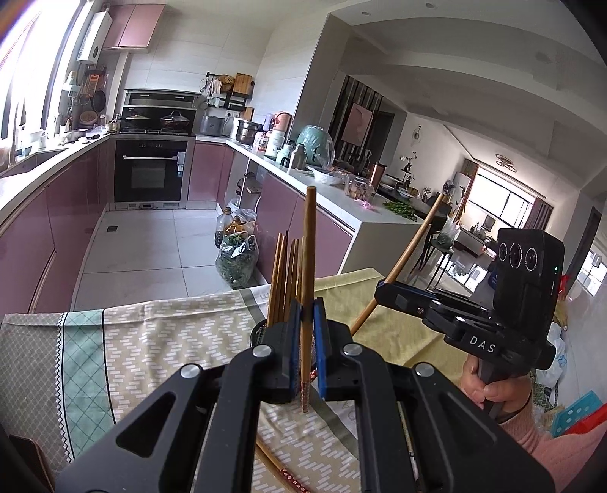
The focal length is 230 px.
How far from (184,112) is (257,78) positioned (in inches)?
37.91

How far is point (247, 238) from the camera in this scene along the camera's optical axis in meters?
1.423

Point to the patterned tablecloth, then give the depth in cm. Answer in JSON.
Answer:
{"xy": [152, 341], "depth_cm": 26.9}

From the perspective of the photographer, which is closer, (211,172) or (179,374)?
(179,374)

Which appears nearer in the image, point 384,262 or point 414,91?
point 384,262

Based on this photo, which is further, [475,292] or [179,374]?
[475,292]

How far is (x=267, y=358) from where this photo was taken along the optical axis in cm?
7.4

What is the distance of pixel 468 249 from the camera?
3993 millimetres

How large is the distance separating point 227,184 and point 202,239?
606 mm

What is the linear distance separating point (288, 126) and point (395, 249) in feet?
4.195

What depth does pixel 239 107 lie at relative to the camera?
2.349 meters

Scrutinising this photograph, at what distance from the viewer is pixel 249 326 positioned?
0.373 m

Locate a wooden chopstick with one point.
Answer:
(308,265)

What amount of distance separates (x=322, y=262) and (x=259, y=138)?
4.558 feet

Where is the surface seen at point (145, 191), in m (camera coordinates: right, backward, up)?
(-1.569, -1.860, 0.528)

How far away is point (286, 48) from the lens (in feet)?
5.598

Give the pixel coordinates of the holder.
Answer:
(260, 333)

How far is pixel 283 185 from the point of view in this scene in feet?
4.022

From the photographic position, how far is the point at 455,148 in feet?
17.038

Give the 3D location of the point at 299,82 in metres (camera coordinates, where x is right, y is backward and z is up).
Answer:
(-0.050, -1.563, 1.319)
